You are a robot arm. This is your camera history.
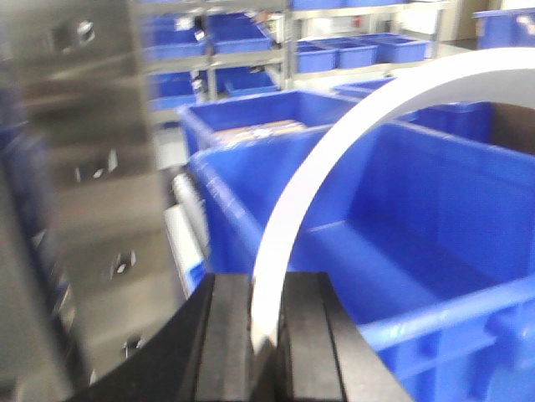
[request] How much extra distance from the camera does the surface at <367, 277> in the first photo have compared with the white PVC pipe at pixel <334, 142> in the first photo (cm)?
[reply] 43.4 cm
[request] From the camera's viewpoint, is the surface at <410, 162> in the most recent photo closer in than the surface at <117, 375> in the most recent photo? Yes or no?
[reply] No
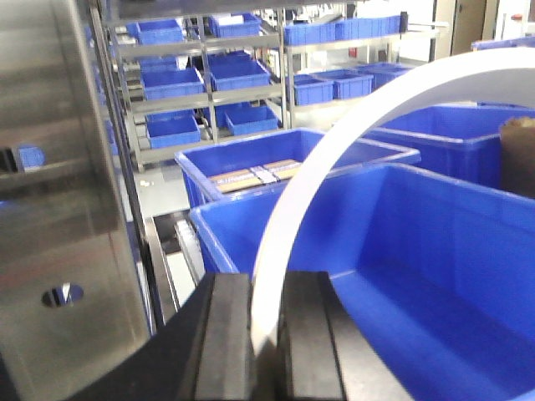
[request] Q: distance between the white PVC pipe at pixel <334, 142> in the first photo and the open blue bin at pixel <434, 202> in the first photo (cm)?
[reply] 51.2 cm
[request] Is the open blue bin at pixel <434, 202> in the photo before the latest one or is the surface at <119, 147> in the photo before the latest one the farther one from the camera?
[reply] The open blue bin at pixel <434, 202> in the photo before the latest one
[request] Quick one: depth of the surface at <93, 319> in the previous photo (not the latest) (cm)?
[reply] 20.9 cm
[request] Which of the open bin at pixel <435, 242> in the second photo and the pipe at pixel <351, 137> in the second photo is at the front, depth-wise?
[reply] The pipe
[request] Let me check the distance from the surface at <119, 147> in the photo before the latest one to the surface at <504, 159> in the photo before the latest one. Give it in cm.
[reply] 42.5 cm
